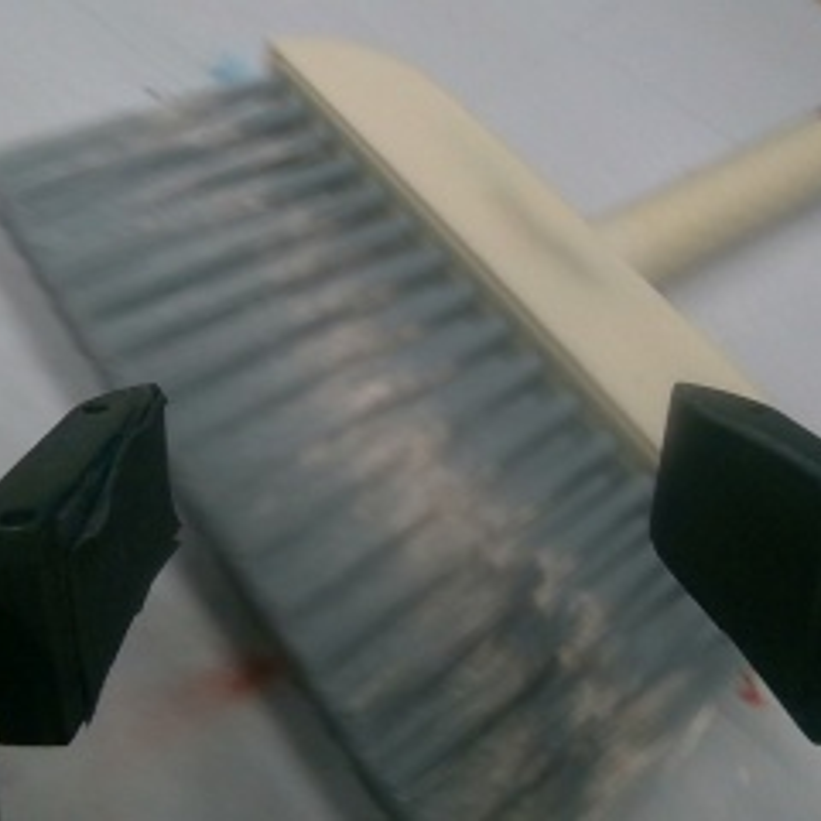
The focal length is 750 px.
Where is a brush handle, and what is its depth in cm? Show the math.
Position in the image: (716, 206)
Endpoints: (732, 156), (765, 223)
Size in pixels = sqrt((765 - 732)^2 + (223 - 156)^2) = 75 px
True size: about 2.0 cm
Distance = focal length * true size / size in pixels = 750 * 2.0 / 75 = 20.0 cm
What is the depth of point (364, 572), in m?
0.121
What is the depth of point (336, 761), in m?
0.109
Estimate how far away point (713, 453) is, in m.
0.087
